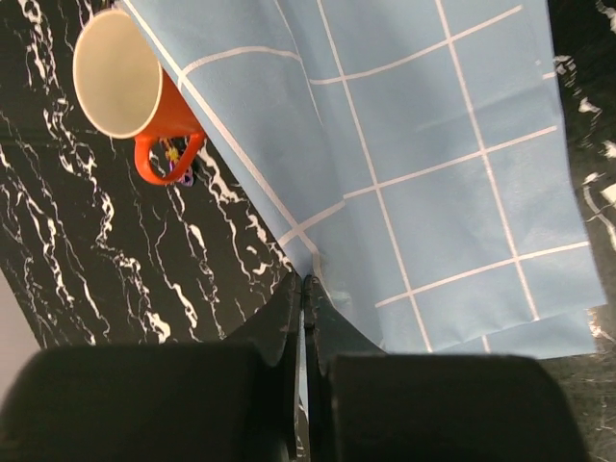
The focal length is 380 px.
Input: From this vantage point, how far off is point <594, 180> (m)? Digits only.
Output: 0.250
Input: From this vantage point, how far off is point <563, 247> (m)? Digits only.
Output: 0.264
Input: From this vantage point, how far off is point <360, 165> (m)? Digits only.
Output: 0.291
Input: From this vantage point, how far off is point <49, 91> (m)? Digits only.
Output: 0.421
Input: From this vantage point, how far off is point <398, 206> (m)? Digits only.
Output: 0.293
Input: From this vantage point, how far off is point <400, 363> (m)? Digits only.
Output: 0.033
